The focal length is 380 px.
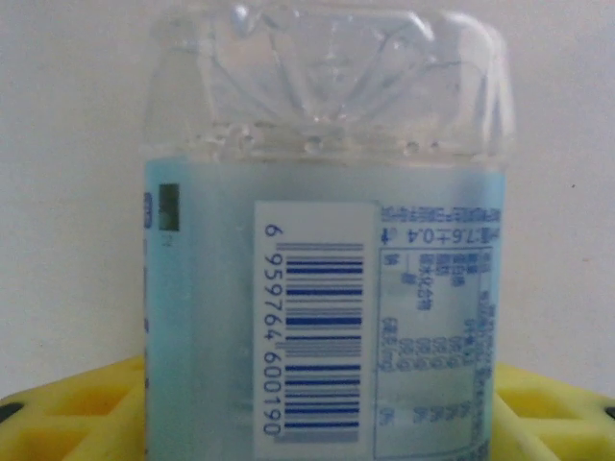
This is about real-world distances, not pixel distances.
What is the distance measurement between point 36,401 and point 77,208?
0.155 feet

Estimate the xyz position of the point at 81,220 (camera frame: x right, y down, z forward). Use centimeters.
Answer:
(-5.7, -0.3, 9.5)

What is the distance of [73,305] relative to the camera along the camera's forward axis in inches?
3.76

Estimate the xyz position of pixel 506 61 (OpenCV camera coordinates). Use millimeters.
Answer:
(58, -48, 107)

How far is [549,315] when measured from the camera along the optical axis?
0.372 feet

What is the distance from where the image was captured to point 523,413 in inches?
2.83

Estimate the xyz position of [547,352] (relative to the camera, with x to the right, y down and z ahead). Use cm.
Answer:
(7.4, 3.7, 11.4)

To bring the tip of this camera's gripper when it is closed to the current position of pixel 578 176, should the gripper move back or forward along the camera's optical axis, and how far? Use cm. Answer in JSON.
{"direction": "forward", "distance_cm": 1.8}

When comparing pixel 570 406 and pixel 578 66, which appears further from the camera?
pixel 578 66

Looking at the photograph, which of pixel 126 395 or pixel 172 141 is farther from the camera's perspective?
pixel 172 141

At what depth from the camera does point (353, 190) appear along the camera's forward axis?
0.052 meters

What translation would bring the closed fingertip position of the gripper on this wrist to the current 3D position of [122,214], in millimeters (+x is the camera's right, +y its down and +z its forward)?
(-48, -38, 2)

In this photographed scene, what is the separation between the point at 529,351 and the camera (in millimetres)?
113

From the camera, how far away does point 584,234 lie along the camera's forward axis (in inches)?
4.47

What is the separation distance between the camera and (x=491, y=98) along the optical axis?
4.17 inches

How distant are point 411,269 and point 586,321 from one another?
9.7 cm

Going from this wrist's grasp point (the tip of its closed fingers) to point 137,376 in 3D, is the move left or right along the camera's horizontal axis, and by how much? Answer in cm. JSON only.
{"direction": "left", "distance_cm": 3.4}

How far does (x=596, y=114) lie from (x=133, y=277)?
0.461 ft

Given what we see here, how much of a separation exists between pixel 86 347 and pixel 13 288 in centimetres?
2.3

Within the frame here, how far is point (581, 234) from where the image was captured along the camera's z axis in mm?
113

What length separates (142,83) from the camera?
95 mm

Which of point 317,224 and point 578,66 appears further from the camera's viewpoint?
point 578,66

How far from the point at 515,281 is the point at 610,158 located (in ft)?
0.157

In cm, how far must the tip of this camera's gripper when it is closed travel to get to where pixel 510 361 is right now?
6.3
